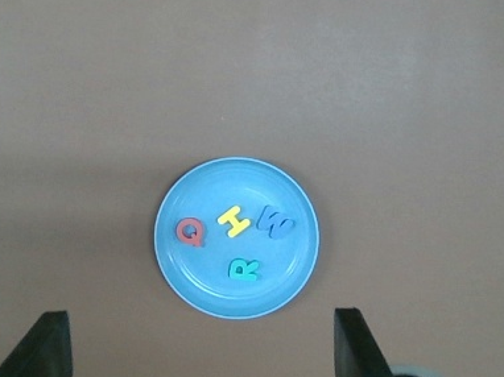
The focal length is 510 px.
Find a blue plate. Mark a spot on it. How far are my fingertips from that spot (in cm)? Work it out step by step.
Where the fingertips would meet: pixel (202, 321), depth ≈ 16.4 cm
Blue plate: pixel (209, 284), depth ≈ 63.3 cm
Forward = object depth − fingertip depth = 63.3 − 16.4 = 46.9 cm
Right of the fingertips ≈ -2.3 cm
Down from the fingertips ≈ 12.5 cm
Total distance = √(forward² + right² + down²) = √(46.9² + (-2.3)² + 12.5²) = 48.6 cm
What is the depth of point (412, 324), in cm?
63.2
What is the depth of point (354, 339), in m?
0.13
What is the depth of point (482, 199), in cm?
62.3
